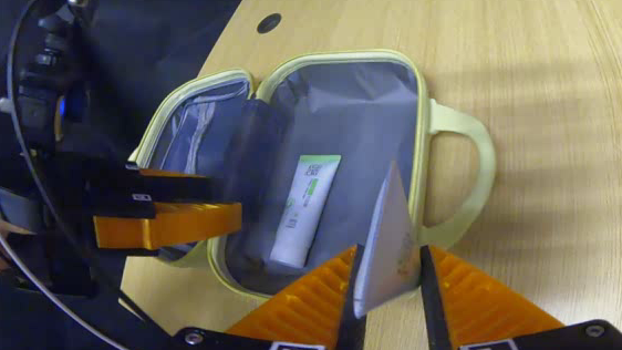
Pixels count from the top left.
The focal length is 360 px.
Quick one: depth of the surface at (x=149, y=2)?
Approximately 71.0 cm.

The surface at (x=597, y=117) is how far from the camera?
I'd say 28.3 cm.

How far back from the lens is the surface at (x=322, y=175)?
Around 42.2 cm.

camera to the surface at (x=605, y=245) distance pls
Maybe 24.6 cm.

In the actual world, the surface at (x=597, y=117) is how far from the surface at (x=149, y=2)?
They're about 91.5 cm apart.

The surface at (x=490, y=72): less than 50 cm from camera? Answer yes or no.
yes

